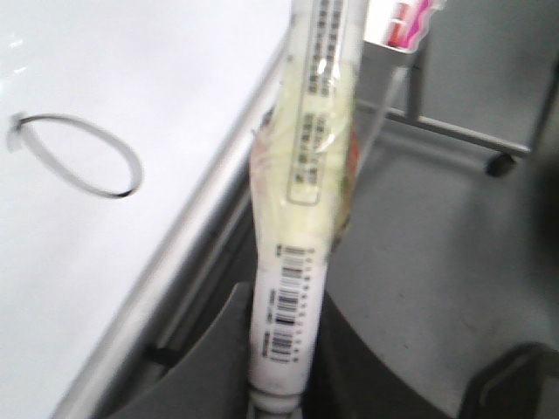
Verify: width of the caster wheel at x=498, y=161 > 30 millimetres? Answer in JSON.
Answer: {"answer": true}
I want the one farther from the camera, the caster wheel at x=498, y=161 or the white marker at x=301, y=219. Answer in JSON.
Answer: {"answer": "caster wheel"}
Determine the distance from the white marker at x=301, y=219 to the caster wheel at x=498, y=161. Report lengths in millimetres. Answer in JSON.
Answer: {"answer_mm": 1211}
